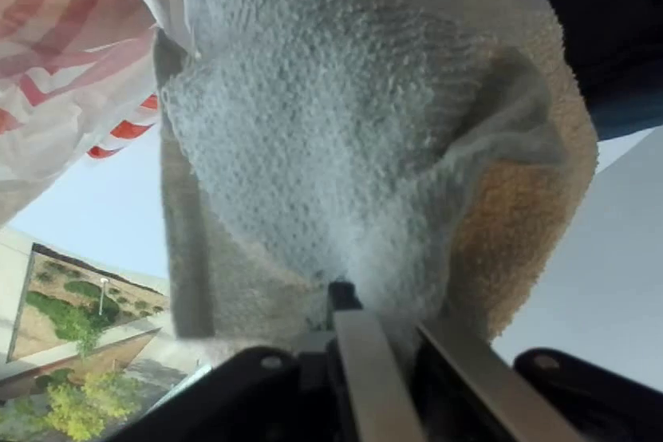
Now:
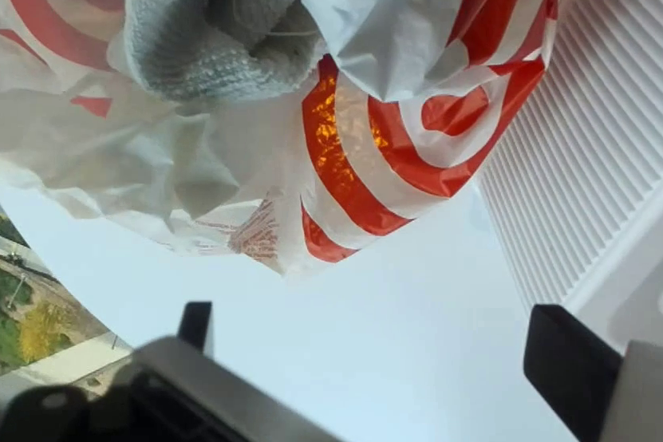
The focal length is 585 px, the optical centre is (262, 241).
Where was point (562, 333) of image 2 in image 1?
on the gripper
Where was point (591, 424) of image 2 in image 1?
on the gripper
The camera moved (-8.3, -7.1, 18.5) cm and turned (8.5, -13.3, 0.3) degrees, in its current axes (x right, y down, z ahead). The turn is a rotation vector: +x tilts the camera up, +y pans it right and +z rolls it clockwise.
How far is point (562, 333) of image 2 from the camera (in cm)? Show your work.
Match in image 1: it moves with the camera, so can't triangulate
Estimated depth ≈ 14.4 cm
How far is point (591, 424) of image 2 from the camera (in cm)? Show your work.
Match in image 1: it moves with the camera, so can't triangulate
Estimated depth ≈ 13.2 cm
